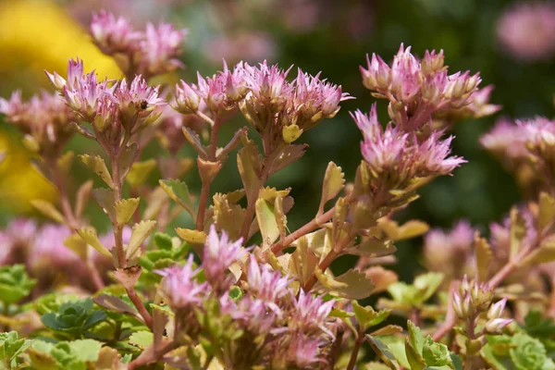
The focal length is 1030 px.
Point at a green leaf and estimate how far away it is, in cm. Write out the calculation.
Location: (249, 167)
Edge pixels: (245, 135), (252, 201)
Apparent size = sqrt((252 - 245)^2 + (201 - 135)^2) = 66 px
True size: about 2.1 cm
Distance = focal length * true size / apparent size = 1030 * 2.1 / 66 = 32.8 cm
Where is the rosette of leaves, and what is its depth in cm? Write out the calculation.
Location: (73, 318)
Edge pixels: (43, 323), (104, 313)
Apparent size = sqrt((104 - 43)^2 + (323 - 313)^2) = 62 px
True size: about 2.0 cm
Distance = focal length * true size / apparent size = 1030 * 2.0 / 62 = 33.2 cm
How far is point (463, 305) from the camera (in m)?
0.314
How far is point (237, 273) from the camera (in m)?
0.305
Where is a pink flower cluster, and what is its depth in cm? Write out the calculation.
Location: (256, 302)
Edge pixels: (166, 268), (334, 337)
Apparent size = sqrt((334 - 166)^2 + (337 - 268)^2) = 182 px
True size: about 4.9 cm
Distance = focal length * true size / apparent size = 1030 * 4.9 / 182 = 27.7 cm
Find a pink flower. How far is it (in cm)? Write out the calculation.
Location: (422, 88)
Edge pixels: (362, 75), (496, 107)
Apparent size = sqrt((496 - 362)^2 + (107 - 75)^2) = 138 px
True size: about 4.2 cm
Distance = focal length * true size / apparent size = 1030 * 4.2 / 138 = 31.3 cm
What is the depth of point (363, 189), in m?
0.299
